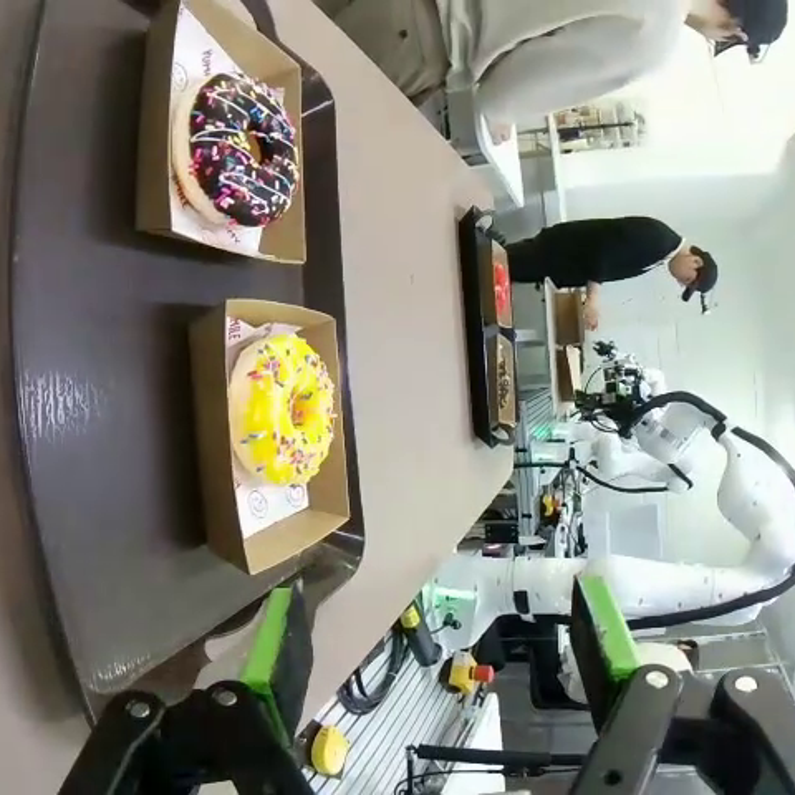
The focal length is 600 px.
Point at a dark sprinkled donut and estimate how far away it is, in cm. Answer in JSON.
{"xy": [250, 189], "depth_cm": 30.2}
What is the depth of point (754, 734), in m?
0.080
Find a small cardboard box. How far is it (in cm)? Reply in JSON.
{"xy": [254, 554], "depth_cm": 33.2}
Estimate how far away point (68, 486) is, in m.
0.226
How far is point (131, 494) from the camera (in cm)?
26.6
